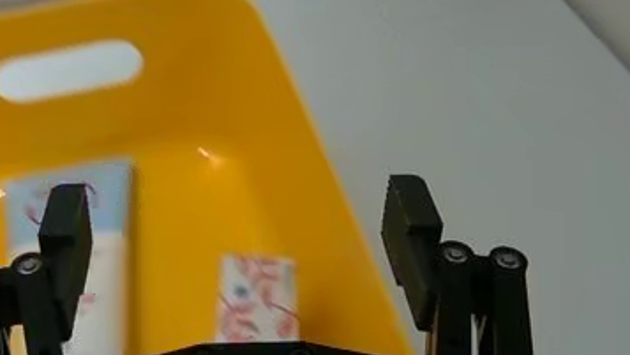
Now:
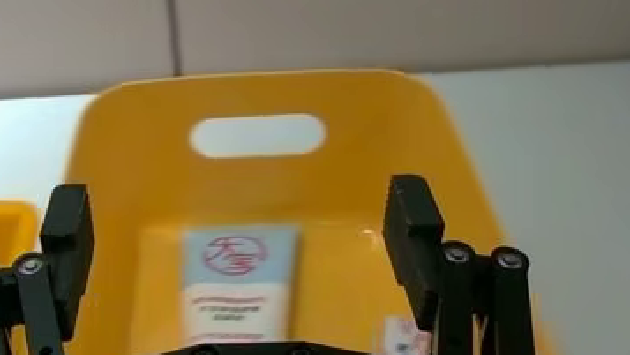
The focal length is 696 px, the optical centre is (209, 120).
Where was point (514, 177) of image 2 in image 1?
[347, 70]
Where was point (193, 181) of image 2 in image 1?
[3, 131]
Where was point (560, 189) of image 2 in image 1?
[392, 77]
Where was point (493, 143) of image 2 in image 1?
[324, 35]
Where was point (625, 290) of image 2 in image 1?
[457, 174]
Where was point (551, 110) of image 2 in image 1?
out of view
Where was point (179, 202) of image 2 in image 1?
out of view
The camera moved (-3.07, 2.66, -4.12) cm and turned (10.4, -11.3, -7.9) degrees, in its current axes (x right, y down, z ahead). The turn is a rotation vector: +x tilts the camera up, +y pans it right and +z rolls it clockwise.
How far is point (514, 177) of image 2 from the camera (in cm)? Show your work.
In image 1: (347, 70)
Lens distortion: small
Corrected for the turn = (347, 70) rotated by (-10.4, 11.3, 7.9) degrees = (496, 228)
Disparity in y = 228 − 177 = 51 px
Pixels from centre = 228 − 120 = 108 px
Depth = (focal length × move down − pixels from centre × move ahead) / disparity = (696 × 2.66 − 108 × (-4.12)) / 51 = (1851.36 − (-444.96)) / 51 = 2296.32 / 51 = 45.0 cm
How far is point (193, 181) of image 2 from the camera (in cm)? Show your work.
In image 1: (3, 131)
Lens distortion: small
Corrected for the turn = (3, 131) rotated by (-10.4, 11.3, 7.9) degrees = (135, 238)
Disparity in x = 135 − 193 = -58 px
Pixels from centre = 135 − 209 = -74 px
Depth = (focal length × move right − pixels from centre × move ahead) / disparity = (696 × (-3.07) − (-74) × (-4.12)) / (-58) = (-2136.72 − 304.88) / (-58) = -2441.6 / (-58) = 42.1 cm
